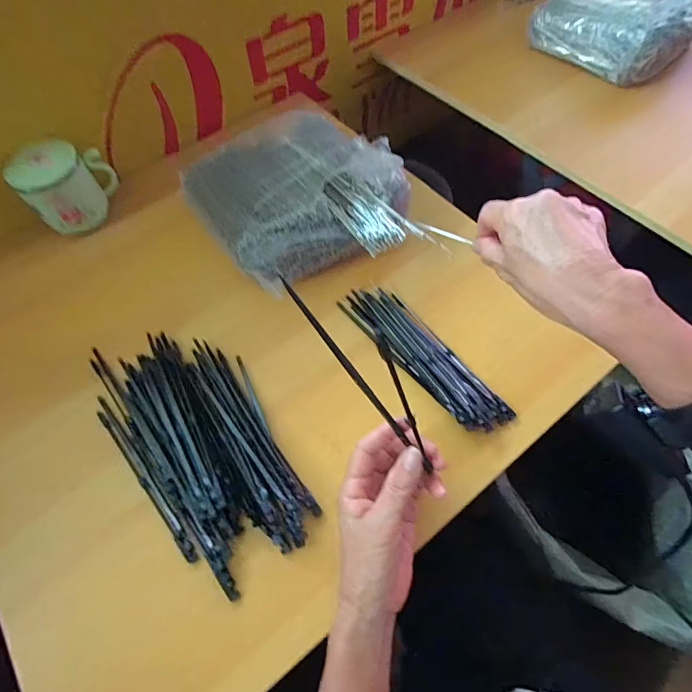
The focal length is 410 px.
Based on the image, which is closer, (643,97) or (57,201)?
(57,201)

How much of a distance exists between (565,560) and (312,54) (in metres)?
0.749

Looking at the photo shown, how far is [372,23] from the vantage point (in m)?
0.651

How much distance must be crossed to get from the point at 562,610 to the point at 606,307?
49.8 cm

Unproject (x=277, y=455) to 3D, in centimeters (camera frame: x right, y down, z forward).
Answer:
(-6.1, 9.8, 36.9)

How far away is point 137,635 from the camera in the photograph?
1.058 feet

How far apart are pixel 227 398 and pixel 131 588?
170 mm

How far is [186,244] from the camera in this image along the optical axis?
1.780 feet

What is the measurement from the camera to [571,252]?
261 millimetres

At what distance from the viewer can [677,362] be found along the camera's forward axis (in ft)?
0.780

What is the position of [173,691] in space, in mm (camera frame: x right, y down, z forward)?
(-129, 259, 308)

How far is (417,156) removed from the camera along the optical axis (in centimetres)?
90.4

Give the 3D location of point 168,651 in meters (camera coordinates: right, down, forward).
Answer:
(-0.137, 0.237, 0.319)

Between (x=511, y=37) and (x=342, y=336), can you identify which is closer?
(x=342, y=336)

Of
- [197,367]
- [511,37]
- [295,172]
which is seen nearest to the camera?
[197,367]

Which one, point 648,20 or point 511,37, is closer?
point 648,20

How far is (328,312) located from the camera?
1.462 ft

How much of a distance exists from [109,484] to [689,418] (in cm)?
44.2

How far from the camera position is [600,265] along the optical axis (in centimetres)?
25.6

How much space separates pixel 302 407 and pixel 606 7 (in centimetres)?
67.7

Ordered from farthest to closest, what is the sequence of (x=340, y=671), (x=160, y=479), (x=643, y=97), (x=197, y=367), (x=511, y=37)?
(x=511, y=37)
(x=643, y=97)
(x=197, y=367)
(x=160, y=479)
(x=340, y=671)

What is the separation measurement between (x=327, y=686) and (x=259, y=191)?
0.440 meters

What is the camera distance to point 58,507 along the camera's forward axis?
0.354 m
